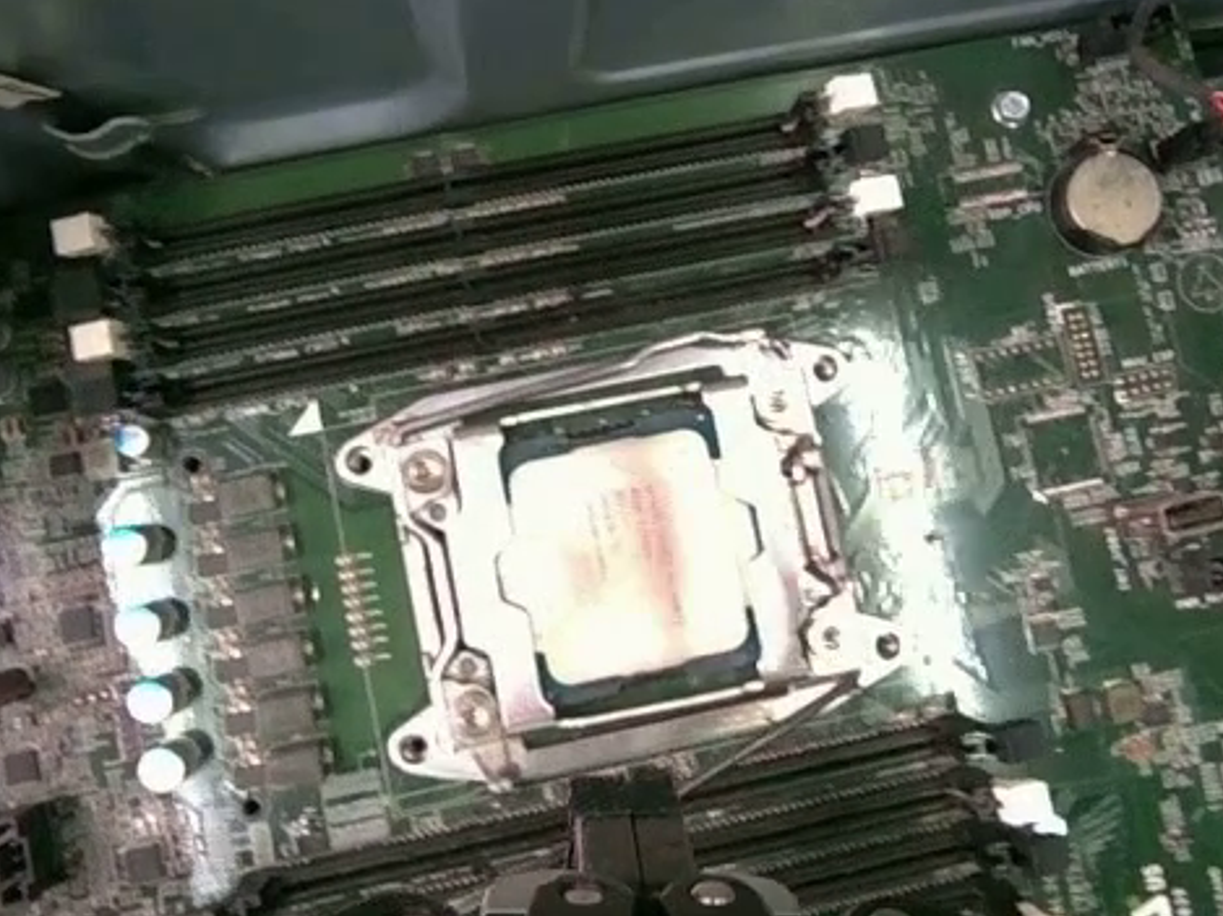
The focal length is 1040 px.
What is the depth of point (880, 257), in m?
0.195
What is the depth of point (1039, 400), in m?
0.210
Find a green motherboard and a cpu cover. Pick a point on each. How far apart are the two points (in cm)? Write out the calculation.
Green motherboard: pixel (1091, 562), depth ≈ 20.7 cm
Cpu cover: pixel (465, 562), depth ≈ 19.6 cm
Gap in the image plane ≈ 12.5 cm
Depth gap = 20.7 − 19.6 = 1.1 cm
Total distance = √(gap in the image plane² + depth gap²) = √(12.5² + 1.1²) = 12.5 cm
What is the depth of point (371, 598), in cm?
19.9
